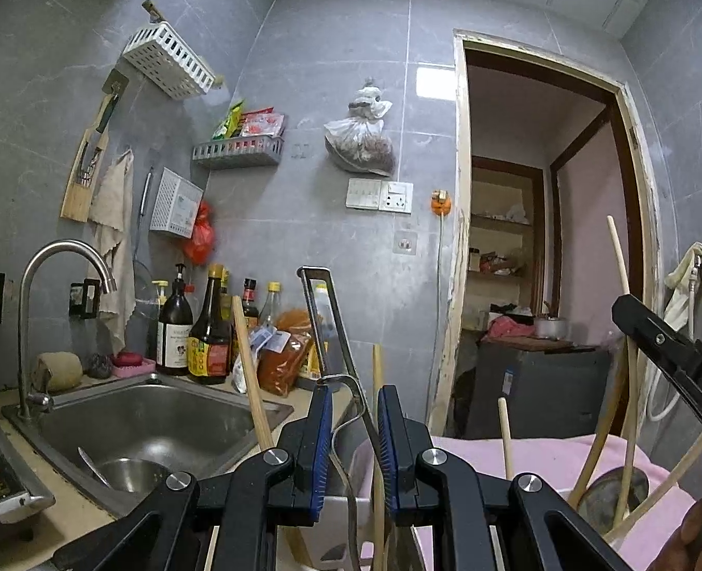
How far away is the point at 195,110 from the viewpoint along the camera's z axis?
764 millimetres

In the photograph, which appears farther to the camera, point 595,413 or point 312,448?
point 595,413

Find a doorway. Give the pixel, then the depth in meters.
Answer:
(547,224), 1.872 meters

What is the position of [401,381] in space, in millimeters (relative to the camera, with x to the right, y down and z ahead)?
(129, 242, 779)

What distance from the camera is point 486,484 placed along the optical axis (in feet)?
0.220

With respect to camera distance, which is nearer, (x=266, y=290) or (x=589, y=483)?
(x=589, y=483)

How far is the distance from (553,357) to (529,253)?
3.820 ft

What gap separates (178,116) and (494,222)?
6.600ft

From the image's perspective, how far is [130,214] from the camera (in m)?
0.557

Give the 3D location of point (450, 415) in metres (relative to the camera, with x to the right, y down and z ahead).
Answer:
(0.577, 0.740, 1.665)

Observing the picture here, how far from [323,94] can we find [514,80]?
1.241m

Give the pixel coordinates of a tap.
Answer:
(25,310)

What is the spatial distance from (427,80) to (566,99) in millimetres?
1220

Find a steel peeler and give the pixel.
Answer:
[329,328]

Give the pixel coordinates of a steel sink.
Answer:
(153,426)

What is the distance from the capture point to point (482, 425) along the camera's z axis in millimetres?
1306

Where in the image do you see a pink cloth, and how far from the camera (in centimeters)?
(547, 452), 39.4 centimeters

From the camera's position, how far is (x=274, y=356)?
2.214 ft

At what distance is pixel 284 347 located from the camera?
26.96 inches

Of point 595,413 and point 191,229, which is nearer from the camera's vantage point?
point 191,229

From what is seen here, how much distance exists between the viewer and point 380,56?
866mm

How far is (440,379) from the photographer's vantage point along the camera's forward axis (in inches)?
30.40
